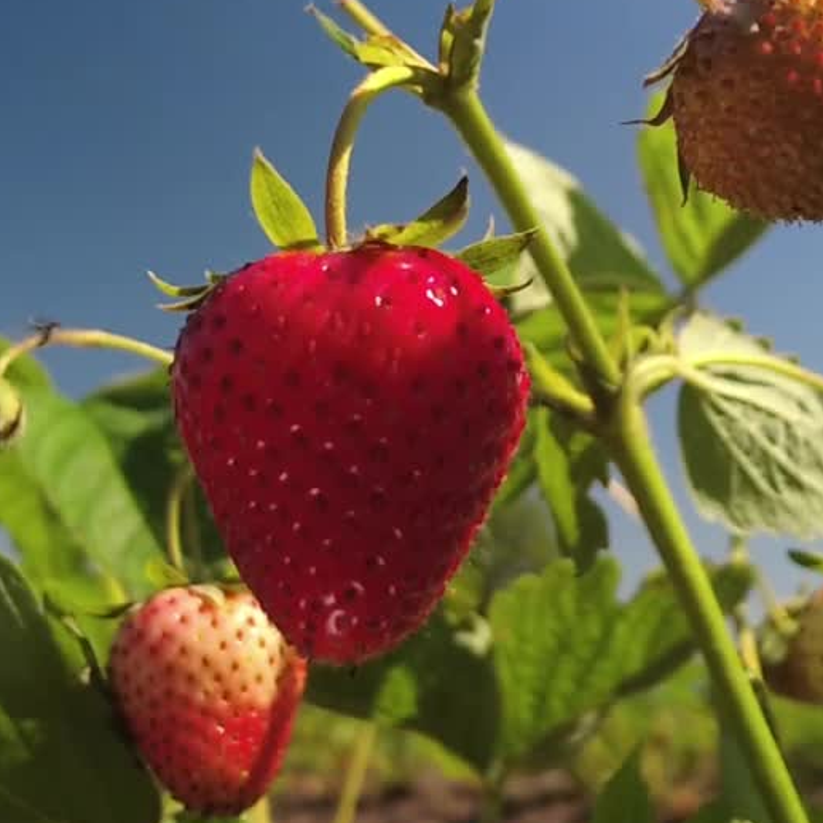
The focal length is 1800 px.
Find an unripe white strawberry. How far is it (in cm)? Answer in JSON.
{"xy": [208, 694], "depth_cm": 20.4}
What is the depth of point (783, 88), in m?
0.164
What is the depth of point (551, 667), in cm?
25.7
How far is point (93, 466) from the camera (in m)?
0.261
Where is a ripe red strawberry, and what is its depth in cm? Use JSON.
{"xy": [351, 434], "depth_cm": 16.7}
